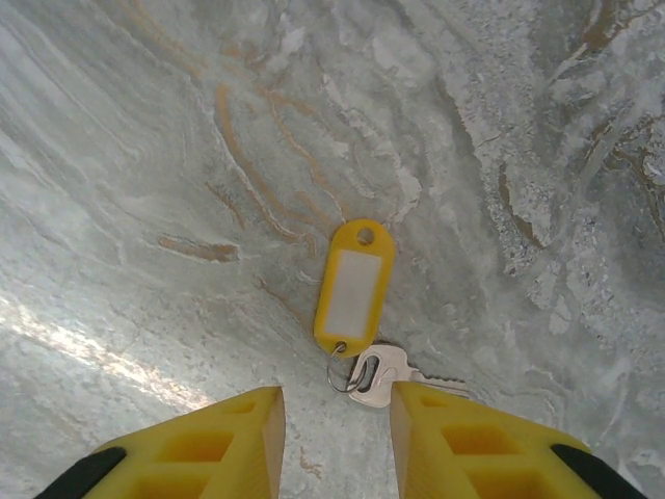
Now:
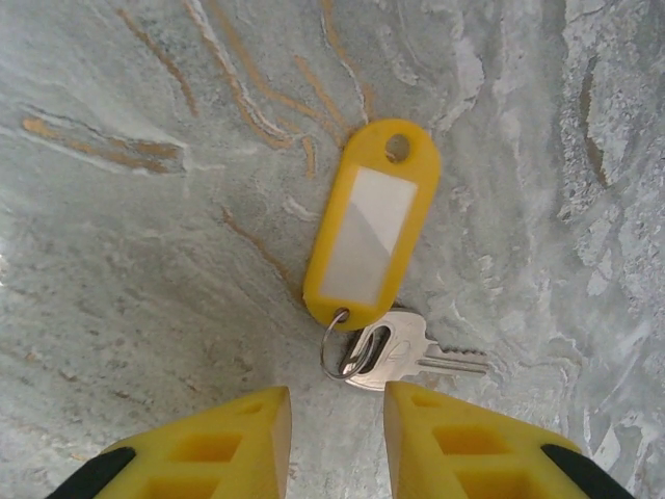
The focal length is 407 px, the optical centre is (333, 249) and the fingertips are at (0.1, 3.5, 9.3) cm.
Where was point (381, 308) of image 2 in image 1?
[368, 340]
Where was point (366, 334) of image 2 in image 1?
[361, 361]
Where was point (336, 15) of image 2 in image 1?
[319, 167]
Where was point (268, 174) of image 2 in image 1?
[286, 258]
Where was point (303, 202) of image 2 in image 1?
[309, 273]
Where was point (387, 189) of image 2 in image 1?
[361, 262]
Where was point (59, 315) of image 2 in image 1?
[170, 346]
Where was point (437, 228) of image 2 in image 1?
[405, 285]
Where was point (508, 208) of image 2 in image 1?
[459, 268]
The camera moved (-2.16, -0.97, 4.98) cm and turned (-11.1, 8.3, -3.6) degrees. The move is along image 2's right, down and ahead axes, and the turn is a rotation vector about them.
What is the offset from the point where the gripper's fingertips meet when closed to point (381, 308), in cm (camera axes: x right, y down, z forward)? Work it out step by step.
Same point in image 1: (368, 340)
Lens distortion: small
With the camera's turn undone = (368, 340) rotated by (11.1, -8.3, 3.6) degrees = (305, 260)
Parallax in x = 305 − 381 = -76 px
Pixels from centre = 305 − 333 = -28 px
Depth = (focal length × move right − pixels from centre × move ahead) / parallax = (407 × (-2.16) − (-28) × 4.98) / (-76) = (-879.12 − (-139.44)) / (-76) = -739.68 / (-76) = 9.7 cm
Right of the camera = (x − centre x) × depth / focal length = (381 − 333) × 9.7 / 407 = 1.1 cm
Down from the camera = (y − centre y) × depth / focal length = (308 − 249) × 9.7 / 407 = 1.4 cm
From the fingertips = (right, down, depth) − fingertips = (1.1, 1.4, 9.7) − (0.1, 3.5, 9.3) = (1.0, -2.1, 0.4) cm
Between the fingers? maybe
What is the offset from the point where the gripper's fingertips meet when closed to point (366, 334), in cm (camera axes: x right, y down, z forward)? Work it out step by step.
Same point in image 1: (361, 361)
Lens distortion: small
With the camera's turn undone = (361, 361) rotated by (11.1, -8.3, 3.6) degrees = (297, 279)
Parallax in x = 297 − 366 = -69 px
Pixels from centre = 297 − 333 = -36 px
Depth = (focal length × move right − pixels from centre × move ahead) / parallax = (407 × (-2.16) − (-36) × 4.98) / (-69) = (-879.12 − (-179.28)) / (-69) = -699.84 / (-69) = 10.1 cm
Right of the camera = (x − centre x) × depth / focal length = (366 − 333) × 10.1 / 407 = 0.8 cm
Down from the camera = (y − centre y) × depth / focal length = (334 − 249) × 10.1 / 407 = 2.1 cm
From the fingertips = (right, down, depth) − fingertips = (0.8, 2.1, 10.1) − (0.1, 3.5, 9.3) = (0.7, -1.4, 0.8) cm
Between the fingers? maybe
